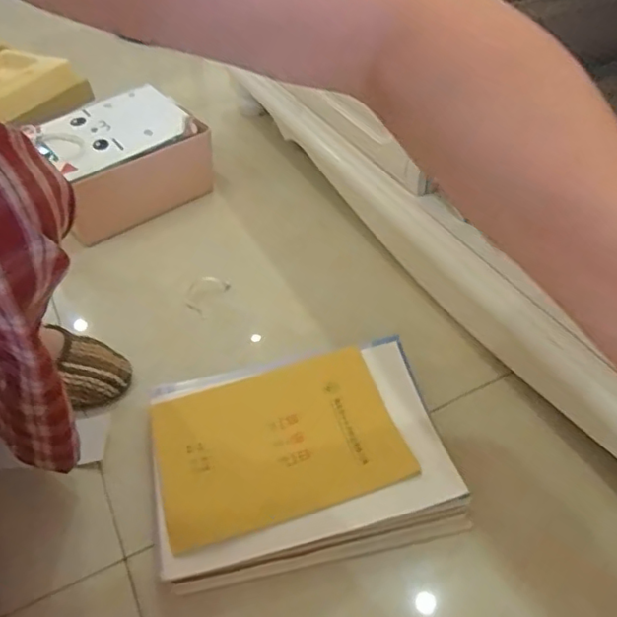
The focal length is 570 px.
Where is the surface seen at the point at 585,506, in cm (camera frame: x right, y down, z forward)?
(24.5, 17.4, 50.3)

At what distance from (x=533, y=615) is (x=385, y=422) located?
0.618 feet

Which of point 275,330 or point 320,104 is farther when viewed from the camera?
point 320,104

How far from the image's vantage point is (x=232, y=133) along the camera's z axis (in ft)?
3.369

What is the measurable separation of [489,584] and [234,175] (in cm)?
69.2

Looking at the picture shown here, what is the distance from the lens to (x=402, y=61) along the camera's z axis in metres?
0.254

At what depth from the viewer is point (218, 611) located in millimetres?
444

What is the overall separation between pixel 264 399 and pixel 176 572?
0.563 feet

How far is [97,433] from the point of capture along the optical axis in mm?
559

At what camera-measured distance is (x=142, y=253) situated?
0.788m

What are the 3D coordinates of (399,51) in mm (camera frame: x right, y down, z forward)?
(41, -114, 253)

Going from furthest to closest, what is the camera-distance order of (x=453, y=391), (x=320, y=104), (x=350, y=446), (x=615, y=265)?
(x=320, y=104)
(x=453, y=391)
(x=350, y=446)
(x=615, y=265)

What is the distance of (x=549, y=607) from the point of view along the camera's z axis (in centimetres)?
44.6

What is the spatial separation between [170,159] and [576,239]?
0.759 m

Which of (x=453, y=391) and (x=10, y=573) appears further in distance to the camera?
(x=453, y=391)

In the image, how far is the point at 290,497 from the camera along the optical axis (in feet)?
1.568

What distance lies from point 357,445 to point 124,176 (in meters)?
0.568

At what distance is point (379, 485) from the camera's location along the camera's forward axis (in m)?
0.484

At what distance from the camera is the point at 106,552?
0.488 metres

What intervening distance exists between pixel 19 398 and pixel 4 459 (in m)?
0.241

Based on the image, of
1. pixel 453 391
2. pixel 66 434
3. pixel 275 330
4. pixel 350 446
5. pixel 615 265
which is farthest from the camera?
pixel 275 330

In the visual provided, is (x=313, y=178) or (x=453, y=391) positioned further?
(x=313, y=178)

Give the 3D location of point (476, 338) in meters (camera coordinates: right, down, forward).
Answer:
(0.187, 0.033, 0.634)
